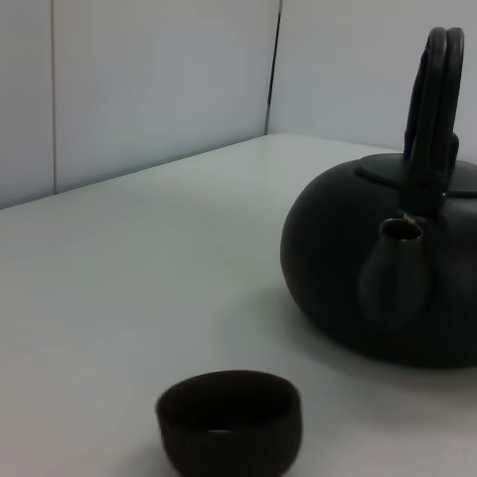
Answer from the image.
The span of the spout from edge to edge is 3 cm.
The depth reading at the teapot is 22 cm.
